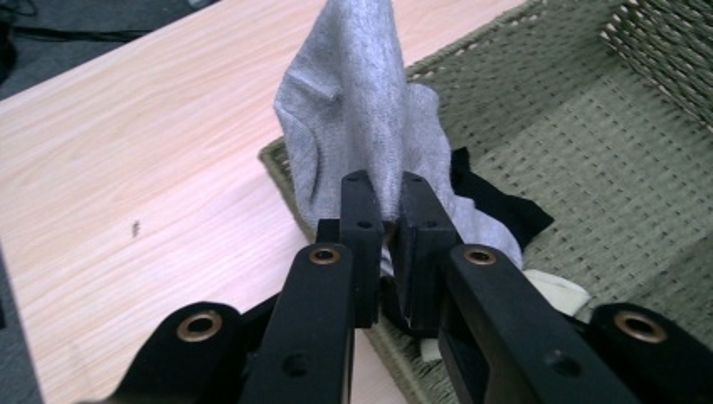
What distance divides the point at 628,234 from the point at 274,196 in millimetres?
316

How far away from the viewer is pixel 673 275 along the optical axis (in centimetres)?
30.2

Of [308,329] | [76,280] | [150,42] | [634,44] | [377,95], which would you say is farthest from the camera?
[150,42]

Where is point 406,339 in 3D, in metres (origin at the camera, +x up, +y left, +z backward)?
(-0.105, -0.038, -0.279)

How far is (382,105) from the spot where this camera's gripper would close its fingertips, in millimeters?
31

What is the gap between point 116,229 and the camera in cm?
33.4

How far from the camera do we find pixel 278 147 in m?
0.229

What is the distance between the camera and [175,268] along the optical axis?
320 millimetres

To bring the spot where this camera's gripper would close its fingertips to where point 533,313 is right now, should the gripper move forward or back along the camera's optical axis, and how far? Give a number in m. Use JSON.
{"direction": "back", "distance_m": 0.052}

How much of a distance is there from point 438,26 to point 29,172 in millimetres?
454

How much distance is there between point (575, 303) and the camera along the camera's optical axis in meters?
0.280

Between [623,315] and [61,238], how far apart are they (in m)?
0.417

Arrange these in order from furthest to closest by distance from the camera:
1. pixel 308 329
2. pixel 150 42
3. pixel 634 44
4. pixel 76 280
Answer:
1. pixel 150 42
2. pixel 634 44
3. pixel 76 280
4. pixel 308 329

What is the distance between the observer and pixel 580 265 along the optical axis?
0.307 metres

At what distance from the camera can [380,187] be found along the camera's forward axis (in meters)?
0.102

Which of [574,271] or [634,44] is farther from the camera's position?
[634,44]

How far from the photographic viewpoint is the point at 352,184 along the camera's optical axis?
0.108 metres

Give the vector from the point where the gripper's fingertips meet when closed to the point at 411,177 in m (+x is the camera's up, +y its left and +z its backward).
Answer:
(0.010, -0.008, -0.006)

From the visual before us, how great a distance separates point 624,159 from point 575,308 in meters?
0.161

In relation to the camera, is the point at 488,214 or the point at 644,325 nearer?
the point at 644,325

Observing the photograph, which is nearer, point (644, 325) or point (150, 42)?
point (644, 325)

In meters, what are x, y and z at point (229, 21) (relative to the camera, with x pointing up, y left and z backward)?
(0.211, 0.148, -0.423)

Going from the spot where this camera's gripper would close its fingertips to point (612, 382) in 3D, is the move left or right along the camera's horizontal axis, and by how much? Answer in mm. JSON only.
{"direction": "right", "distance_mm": 24}

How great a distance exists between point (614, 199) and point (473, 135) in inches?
5.42

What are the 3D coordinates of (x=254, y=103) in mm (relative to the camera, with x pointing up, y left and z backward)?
(103, 106, -381)

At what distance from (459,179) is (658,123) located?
0.219 meters

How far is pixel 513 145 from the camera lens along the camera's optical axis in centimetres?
35.1
